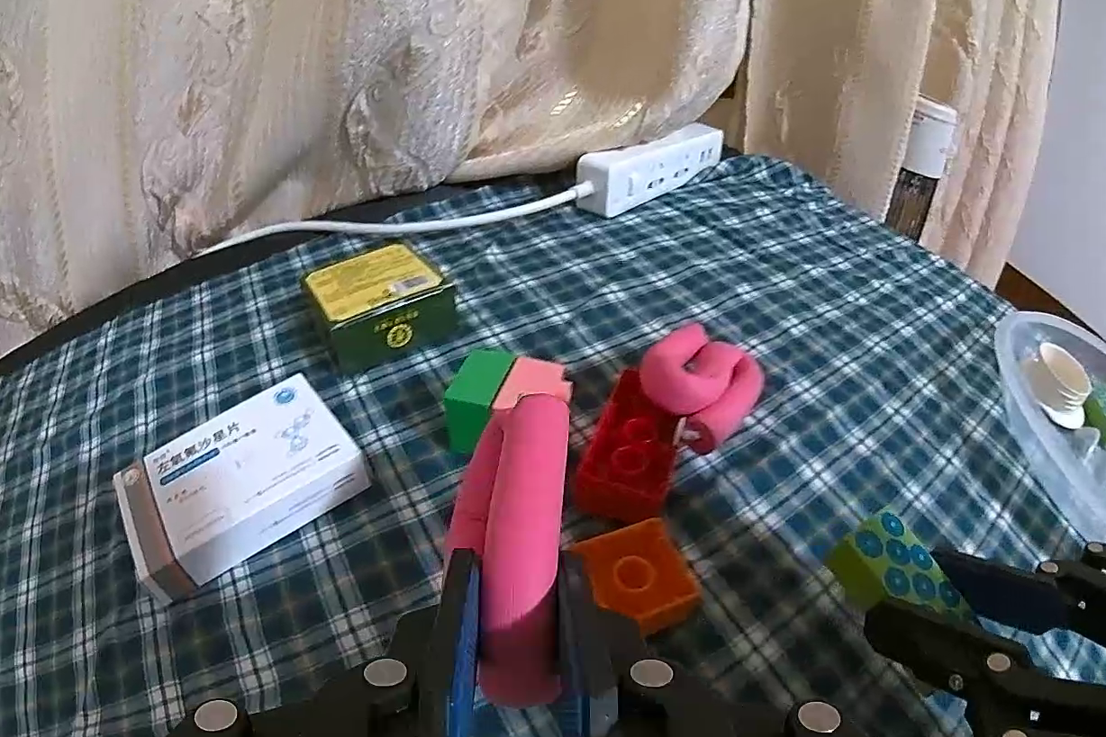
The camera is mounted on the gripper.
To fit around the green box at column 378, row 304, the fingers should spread 68mm.
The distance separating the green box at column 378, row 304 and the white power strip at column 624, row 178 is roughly 227mm.
